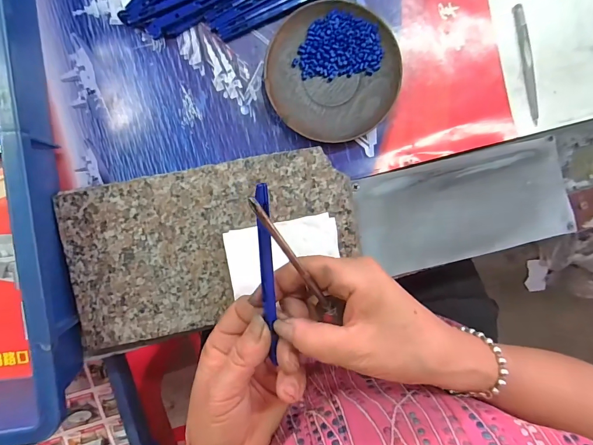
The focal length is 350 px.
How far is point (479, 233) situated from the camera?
336 mm

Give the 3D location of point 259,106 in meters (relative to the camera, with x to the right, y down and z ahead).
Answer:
(-0.034, -0.104, 0.310)

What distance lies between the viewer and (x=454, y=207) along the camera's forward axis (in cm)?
33.1

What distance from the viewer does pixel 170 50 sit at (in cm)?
29.9

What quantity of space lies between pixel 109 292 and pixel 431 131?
31.8 cm

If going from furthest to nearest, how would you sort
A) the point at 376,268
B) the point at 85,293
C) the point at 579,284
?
the point at 579,284 → the point at 85,293 → the point at 376,268

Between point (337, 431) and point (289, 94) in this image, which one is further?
point (289, 94)

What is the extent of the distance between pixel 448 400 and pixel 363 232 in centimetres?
14.3

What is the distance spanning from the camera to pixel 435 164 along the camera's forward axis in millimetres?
328

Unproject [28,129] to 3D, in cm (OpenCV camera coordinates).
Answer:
(-18.6, -6.4, 22.9)

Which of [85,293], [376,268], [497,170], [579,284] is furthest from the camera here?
[579,284]

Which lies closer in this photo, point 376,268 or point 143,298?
point 376,268

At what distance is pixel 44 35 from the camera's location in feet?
0.93

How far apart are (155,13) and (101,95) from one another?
8.5 centimetres

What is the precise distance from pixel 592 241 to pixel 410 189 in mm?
937

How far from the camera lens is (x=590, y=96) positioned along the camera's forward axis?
0.34 metres

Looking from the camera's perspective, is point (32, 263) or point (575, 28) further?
point (575, 28)

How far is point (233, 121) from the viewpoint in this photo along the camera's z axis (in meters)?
0.31

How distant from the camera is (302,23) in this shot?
30.0 centimetres

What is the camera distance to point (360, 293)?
0.694ft

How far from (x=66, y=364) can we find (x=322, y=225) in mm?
229

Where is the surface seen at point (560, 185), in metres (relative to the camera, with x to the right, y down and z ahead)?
(0.242, -0.035, 0.341)

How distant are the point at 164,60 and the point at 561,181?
0.38 m
